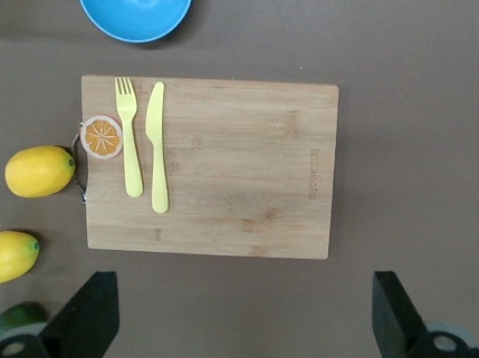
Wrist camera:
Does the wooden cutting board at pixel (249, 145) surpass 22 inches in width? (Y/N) N
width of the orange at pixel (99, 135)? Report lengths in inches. For the orange at pixel (99, 135), the width is 2.1 inches.
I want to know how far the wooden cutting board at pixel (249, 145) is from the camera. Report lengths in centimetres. In camera coordinates, the wooden cutting board at pixel (249, 145) has a depth of 56.3 centimetres.
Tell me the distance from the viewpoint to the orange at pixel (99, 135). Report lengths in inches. From the lens, the orange at pixel (99, 135) is about 22.0 inches away.
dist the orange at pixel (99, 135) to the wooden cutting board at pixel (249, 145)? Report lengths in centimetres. The straight-line distance between the orange at pixel (99, 135) and the wooden cutting board at pixel (249, 145) is 19.4 centimetres.
